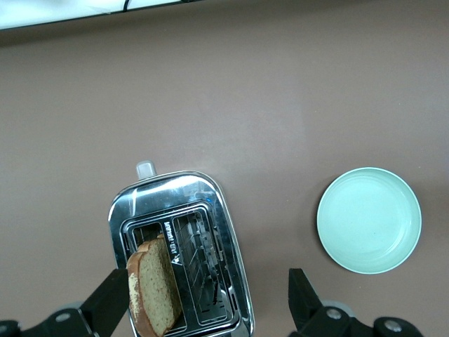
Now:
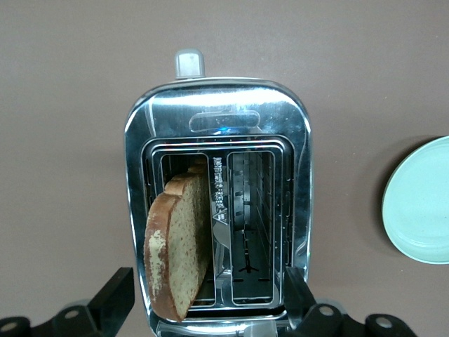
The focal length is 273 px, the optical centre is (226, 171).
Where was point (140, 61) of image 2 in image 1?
[120, 170]
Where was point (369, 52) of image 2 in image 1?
[274, 130]
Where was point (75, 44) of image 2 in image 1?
[74, 169]
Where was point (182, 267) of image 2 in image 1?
[154, 298]
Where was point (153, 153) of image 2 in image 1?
[127, 228]
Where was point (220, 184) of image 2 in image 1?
[172, 238]
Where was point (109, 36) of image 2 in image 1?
[97, 159]
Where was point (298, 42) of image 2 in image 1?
[225, 134]
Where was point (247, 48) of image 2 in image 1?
[191, 146]
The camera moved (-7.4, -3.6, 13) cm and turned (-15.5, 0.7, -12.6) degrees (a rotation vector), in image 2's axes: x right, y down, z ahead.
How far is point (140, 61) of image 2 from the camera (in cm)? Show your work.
Same point in image 1: (120, 170)
Lens distortion: small
With the camera's turn undone = (120, 170) rotated by (15.5, -0.7, 12.6) degrees = (122, 69)
Parallax in x = 122 - 140 = -18 px
Pixels from centre = 122 - 226 = -104 px
Depth = (focal length * move right - pixels from centre * move ahead) / parallax = (273 * (-7.4) - (-104) * 13) / (-18) = (-2020.2 - (-1352)) / (-18) = -668.2 / (-18) = 37.1 cm
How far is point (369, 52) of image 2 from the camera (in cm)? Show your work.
Same point in image 1: (274, 130)
Lens distortion: small
With the camera's turn undone = (274, 130) rotated by (15.5, -0.7, 12.6) degrees = (291, 63)
Parallax in x = 291 - 369 = -78 px
Pixels from centre = 291 - 226 = 65 px
Depth = (focal length * move right - pixels from centre * move ahead) / parallax = (273 * (-7.4) - 65 * 13) / (-78) = (-2020.2 - 845) / (-78) = -2865.2 / (-78) = 36.7 cm
